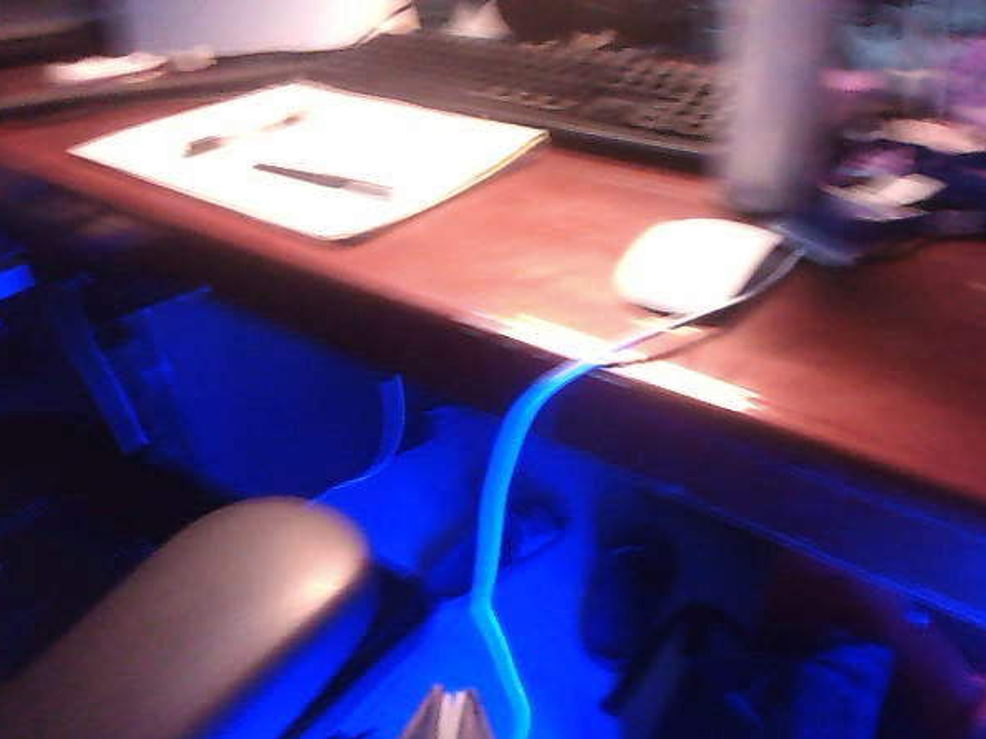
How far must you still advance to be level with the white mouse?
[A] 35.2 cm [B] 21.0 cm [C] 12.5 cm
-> A
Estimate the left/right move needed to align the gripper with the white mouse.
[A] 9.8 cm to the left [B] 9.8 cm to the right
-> B
